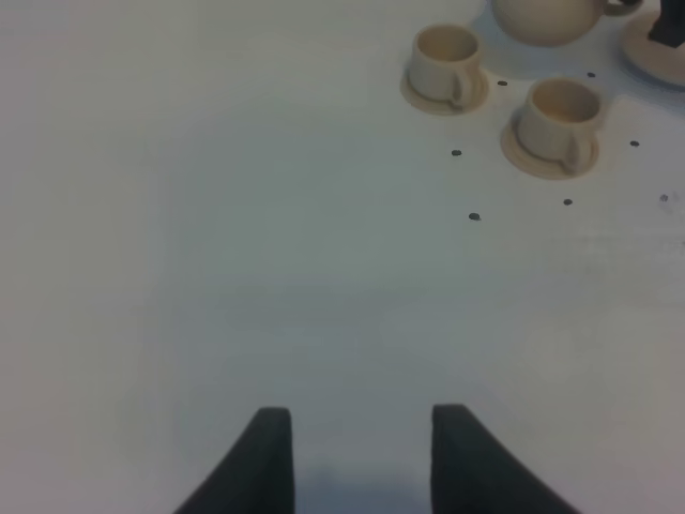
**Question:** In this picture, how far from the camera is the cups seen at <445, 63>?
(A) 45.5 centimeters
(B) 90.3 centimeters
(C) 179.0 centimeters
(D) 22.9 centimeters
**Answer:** (A) 45.5 centimeters

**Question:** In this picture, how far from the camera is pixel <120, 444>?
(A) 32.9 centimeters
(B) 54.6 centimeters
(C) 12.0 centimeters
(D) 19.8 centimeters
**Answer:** (A) 32.9 centimeters

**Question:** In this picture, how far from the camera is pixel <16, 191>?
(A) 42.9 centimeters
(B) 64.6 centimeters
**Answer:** (A) 42.9 centimeters

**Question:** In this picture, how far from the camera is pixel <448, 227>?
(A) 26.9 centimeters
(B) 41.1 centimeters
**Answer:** (B) 41.1 centimeters

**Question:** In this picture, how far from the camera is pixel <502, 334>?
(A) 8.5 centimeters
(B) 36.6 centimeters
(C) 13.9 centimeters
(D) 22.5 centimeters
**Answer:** (B) 36.6 centimeters

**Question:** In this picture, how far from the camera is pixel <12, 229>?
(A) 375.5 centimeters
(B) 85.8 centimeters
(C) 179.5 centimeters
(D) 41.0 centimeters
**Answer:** (D) 41.0 centimeters

